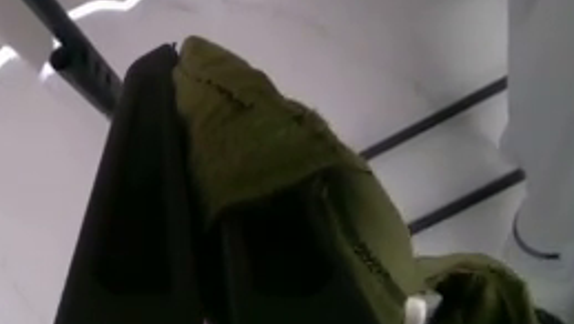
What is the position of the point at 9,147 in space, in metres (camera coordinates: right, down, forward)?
(-0.580, -0.025, 1.429)

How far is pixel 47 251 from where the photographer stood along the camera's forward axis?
1.33 meters

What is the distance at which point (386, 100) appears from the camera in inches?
52.05

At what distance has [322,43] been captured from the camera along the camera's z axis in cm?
138.1

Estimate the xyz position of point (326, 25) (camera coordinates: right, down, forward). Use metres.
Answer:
(0.070, -0.260, 1.392)

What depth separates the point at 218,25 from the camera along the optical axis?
1434 mm

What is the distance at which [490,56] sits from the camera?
1313mm

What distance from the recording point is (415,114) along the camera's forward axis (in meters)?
1.30

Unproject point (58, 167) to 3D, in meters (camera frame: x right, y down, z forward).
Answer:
(-0.458, 0.015, 1.393)

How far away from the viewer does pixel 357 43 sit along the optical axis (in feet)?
4.50

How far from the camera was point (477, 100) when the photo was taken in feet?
4.23

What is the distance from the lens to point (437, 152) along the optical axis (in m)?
1.27
